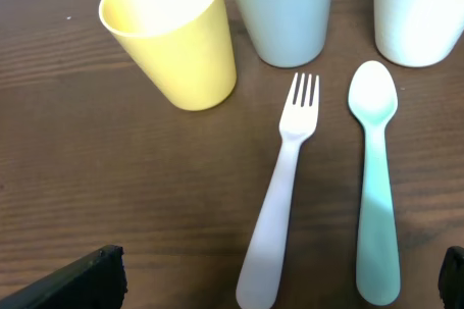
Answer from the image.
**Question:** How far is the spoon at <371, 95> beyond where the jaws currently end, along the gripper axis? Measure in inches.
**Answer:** Looks like 6.2 in.

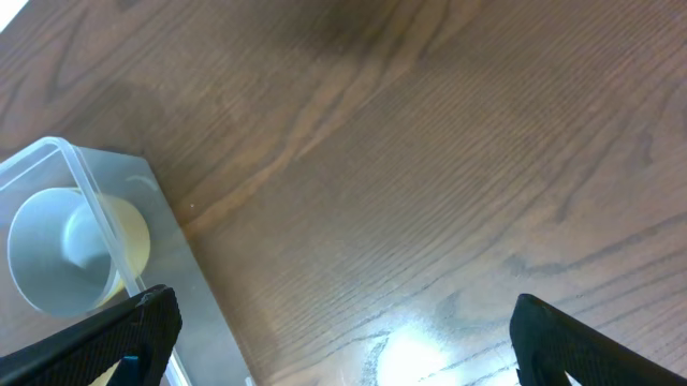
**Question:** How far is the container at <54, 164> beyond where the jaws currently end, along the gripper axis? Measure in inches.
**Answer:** Looks like 8.4 in.

